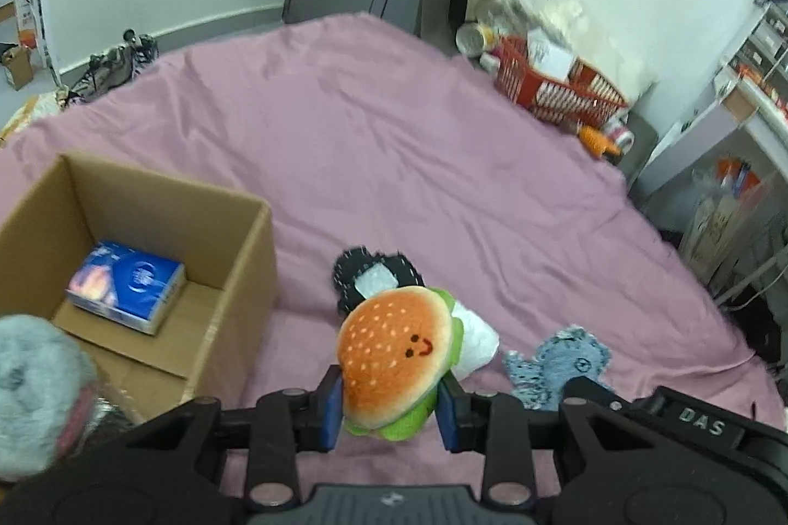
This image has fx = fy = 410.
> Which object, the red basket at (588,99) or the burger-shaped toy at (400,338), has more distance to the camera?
the red basket
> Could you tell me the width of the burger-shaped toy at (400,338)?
roughly 3.6 centimetres
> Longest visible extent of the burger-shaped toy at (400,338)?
roughly 5.1 centimetres
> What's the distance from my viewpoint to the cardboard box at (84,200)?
roughly 20.6 centimetres
